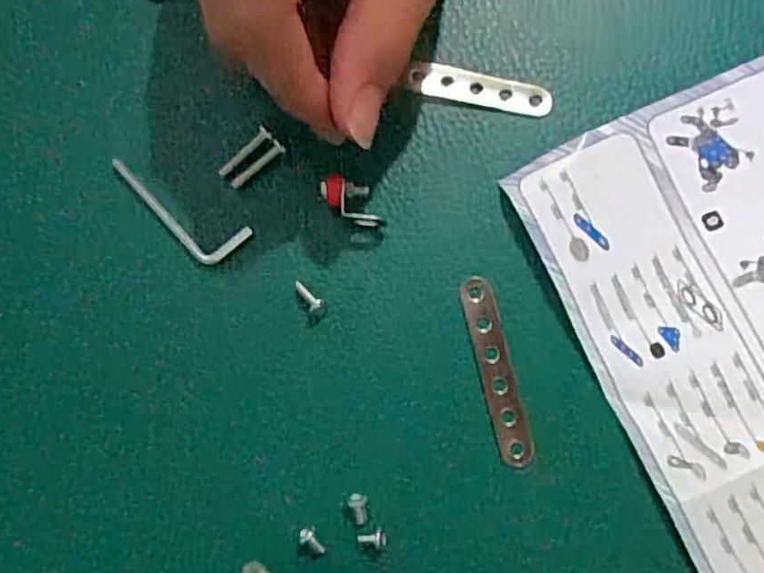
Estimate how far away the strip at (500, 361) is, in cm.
20.9
